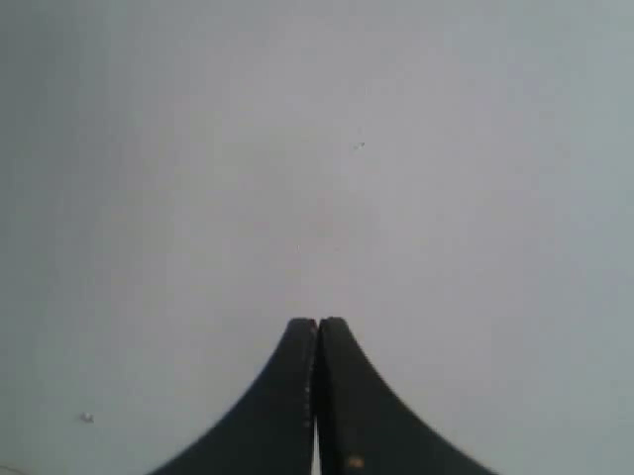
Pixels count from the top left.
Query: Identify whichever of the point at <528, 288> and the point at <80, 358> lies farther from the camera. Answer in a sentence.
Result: The point at <80, 358> is further.
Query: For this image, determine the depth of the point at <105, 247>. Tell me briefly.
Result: Maybe 21.6 inches.
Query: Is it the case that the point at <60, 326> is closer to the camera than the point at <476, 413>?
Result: no
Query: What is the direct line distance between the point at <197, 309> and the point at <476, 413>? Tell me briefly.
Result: Estimated: 12.1 inches.
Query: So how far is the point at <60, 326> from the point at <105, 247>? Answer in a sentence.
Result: It's about 4.9 inches.
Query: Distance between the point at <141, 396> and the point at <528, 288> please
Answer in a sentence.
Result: I'd say 17.6 inches.
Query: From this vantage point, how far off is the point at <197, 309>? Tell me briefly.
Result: 21.2 inches or so.
